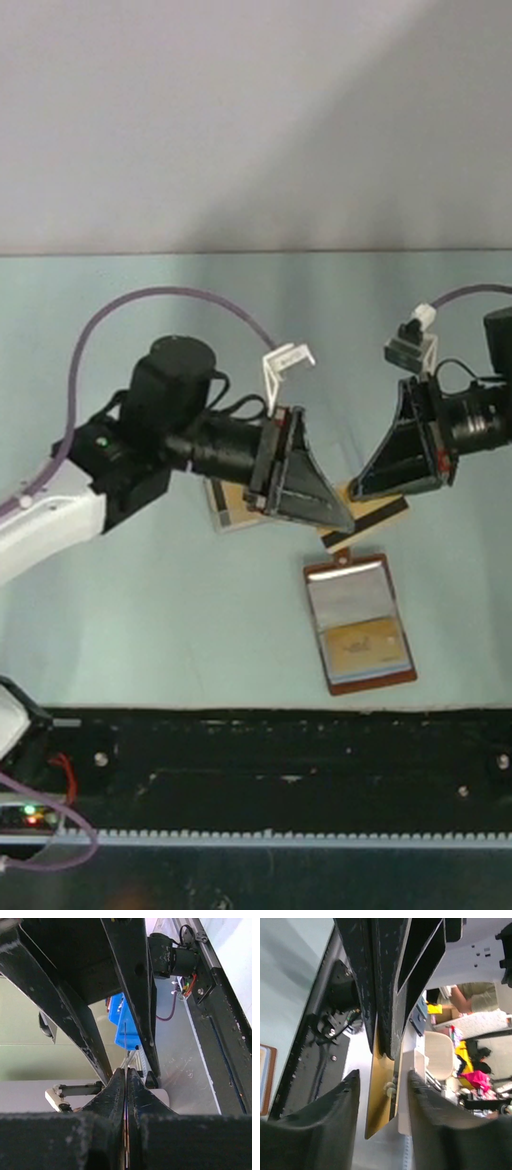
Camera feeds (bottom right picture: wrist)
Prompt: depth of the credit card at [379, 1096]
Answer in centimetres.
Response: 12.3 cm.

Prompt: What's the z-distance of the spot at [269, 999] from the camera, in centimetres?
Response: 36.8 cm.

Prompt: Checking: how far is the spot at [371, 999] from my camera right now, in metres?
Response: 0.109 m.

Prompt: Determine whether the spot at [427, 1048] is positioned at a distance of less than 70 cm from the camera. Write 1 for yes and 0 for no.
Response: 0

